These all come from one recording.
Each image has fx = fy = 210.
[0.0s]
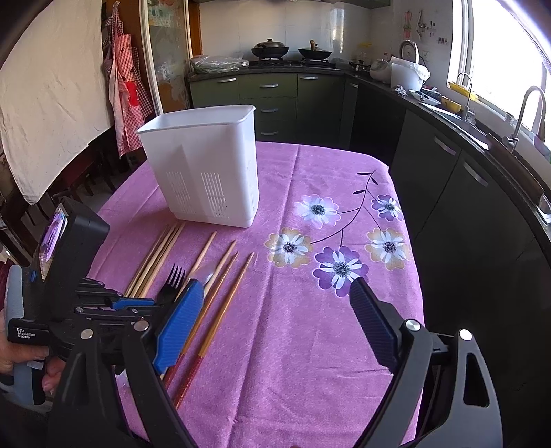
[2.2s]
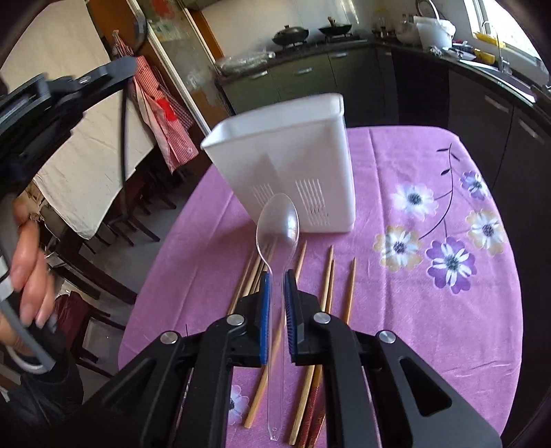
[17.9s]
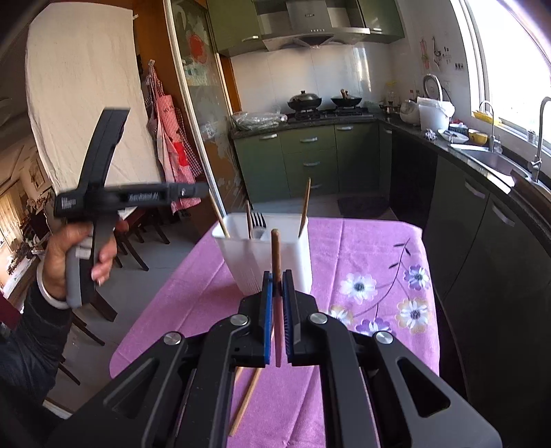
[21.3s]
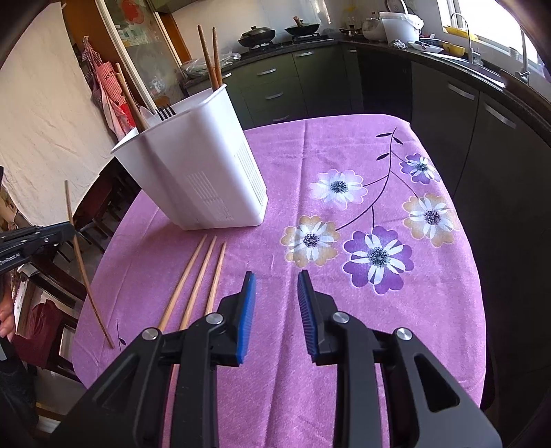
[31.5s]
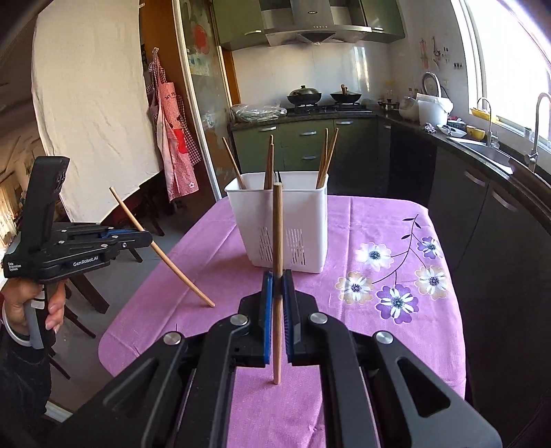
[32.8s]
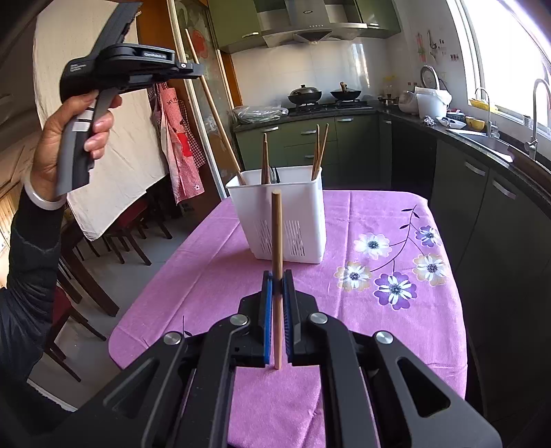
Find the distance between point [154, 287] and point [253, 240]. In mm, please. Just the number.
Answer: 249
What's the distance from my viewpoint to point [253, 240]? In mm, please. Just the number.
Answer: 374
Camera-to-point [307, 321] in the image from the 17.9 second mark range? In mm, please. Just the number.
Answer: 80
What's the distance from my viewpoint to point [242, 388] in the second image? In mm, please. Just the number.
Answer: 182
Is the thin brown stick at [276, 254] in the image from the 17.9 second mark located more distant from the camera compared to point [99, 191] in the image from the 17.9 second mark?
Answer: Nope.
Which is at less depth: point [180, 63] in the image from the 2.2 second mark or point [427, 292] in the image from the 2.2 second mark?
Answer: point [427, 292] in the image from the 2.2 second mark
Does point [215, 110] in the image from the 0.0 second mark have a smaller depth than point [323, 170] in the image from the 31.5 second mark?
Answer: Yep.
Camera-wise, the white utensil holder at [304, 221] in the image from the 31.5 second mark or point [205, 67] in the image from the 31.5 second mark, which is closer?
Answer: white utensil holder at [304, 221] in the image from the 31.5 second mark
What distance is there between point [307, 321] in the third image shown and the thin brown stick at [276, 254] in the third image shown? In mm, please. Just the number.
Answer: 49
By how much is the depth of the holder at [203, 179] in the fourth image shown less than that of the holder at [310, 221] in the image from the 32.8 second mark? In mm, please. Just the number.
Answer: 111
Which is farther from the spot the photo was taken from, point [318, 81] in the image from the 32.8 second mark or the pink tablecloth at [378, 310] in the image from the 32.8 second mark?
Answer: point [318, 81] in the image from the 32.8 second mark
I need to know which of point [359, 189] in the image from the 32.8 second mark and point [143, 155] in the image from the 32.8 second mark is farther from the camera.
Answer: point [359, 189] in the image from the 32.8 second mark
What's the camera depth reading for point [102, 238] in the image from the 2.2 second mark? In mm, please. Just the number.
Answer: 2064
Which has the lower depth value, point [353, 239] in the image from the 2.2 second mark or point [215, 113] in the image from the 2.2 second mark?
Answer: point [353, 239] in the image from the 2.2 second mark
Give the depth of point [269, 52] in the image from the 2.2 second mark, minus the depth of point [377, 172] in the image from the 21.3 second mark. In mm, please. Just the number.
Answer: 1048
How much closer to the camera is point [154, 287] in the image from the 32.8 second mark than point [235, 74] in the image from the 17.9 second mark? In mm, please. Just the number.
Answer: 1397
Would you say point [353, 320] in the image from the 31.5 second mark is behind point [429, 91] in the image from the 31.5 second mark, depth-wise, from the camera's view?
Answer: Nope.
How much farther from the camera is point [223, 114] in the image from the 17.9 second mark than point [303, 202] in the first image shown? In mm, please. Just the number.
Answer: 1280
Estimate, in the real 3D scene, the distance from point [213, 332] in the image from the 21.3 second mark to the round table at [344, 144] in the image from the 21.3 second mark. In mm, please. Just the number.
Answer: 326
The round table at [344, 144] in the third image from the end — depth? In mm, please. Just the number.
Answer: 311
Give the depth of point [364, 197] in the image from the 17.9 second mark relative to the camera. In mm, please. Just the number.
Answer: 1909
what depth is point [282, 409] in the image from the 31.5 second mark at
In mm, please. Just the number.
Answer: 179
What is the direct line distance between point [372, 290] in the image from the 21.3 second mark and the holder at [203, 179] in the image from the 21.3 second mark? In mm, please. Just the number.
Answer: 191
